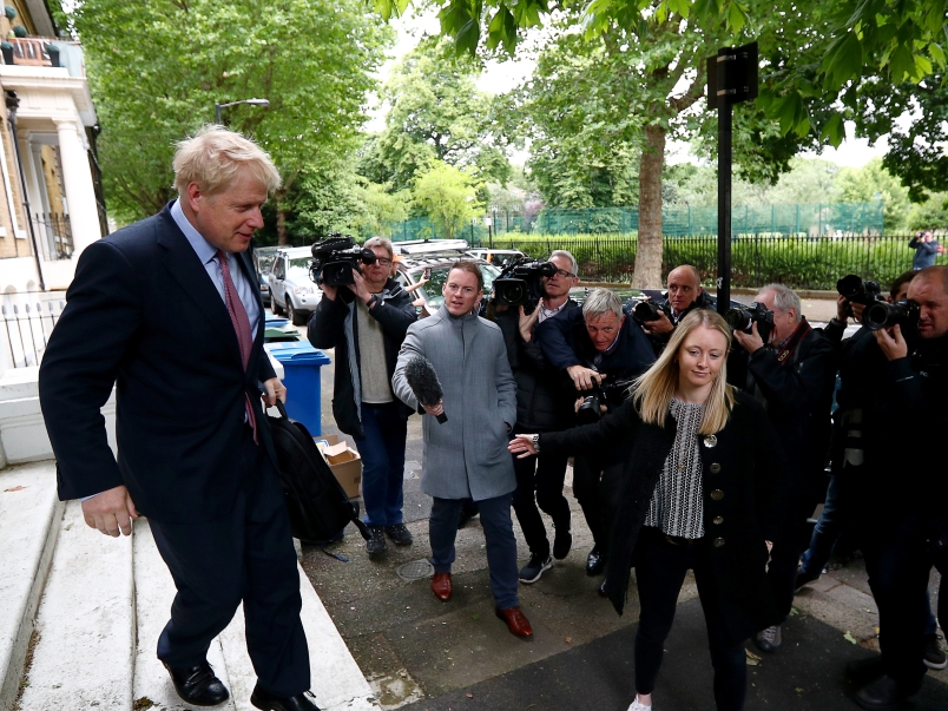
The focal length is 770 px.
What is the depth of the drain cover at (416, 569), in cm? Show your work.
Endpoints: (397, 574), (432, 566)
True span ≈ 21.8 cm
Span in pixels = √((432 − 397)² + (574 − 566)²) = 36 px
Depth = focal length × true span ÷ span in pixels = 770 × 21.8 ÷ 36 = 466.3 cm
